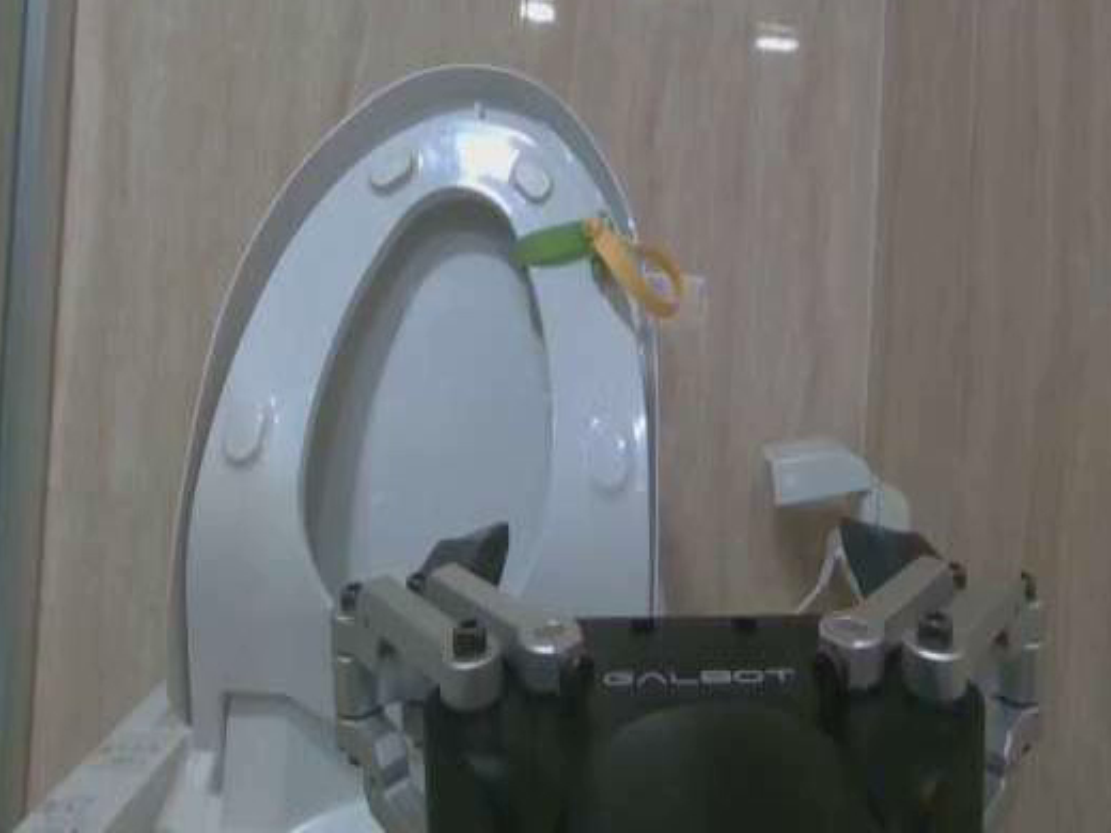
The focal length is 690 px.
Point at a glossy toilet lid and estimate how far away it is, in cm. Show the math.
Position in the image: (411, 389)
Opposite edges: (197, 410), (652, 410)
Size in pixels = 652 − 197 = 455 px
Real size ≈ 38.2 cm
Depth = focal length × real size / size in pixels = 690 × 38.2 / 455 = 57.9 cm
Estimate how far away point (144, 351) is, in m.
0.87
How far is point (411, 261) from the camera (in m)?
0.64
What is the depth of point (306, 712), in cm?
51.0
